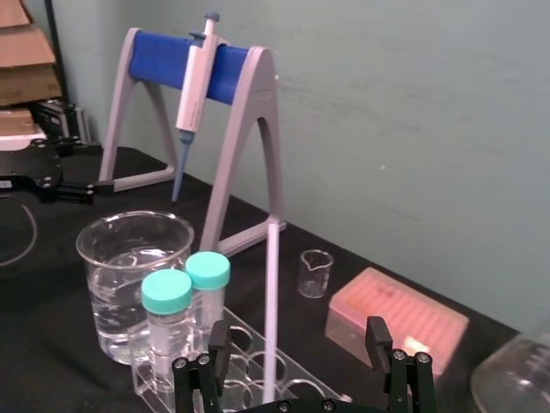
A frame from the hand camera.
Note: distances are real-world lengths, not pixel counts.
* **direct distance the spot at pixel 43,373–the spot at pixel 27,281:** 0.144 meters
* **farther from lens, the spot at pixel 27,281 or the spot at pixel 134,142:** the spot at pixel 134,142
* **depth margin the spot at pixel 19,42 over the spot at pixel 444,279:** 0.690 meters
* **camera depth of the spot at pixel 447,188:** 0.657 meters
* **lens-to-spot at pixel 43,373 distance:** 0.296 meters
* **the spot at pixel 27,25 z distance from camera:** 1.423 meters
